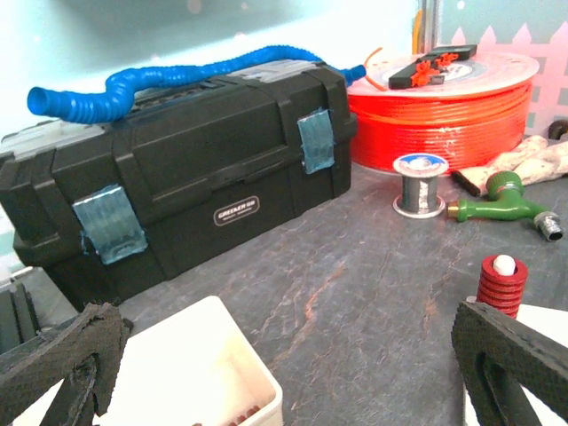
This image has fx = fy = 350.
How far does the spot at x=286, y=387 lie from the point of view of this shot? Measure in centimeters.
Looks like 28.2 cm.
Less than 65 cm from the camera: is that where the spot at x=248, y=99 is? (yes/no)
Yes
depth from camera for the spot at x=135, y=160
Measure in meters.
0.335 m or so.
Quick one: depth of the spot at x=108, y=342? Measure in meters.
0.089 m from the camera.
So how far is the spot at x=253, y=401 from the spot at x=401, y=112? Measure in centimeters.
Approximately 42.0 cm.
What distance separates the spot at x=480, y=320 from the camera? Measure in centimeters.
About 8.2 cm from the camera.
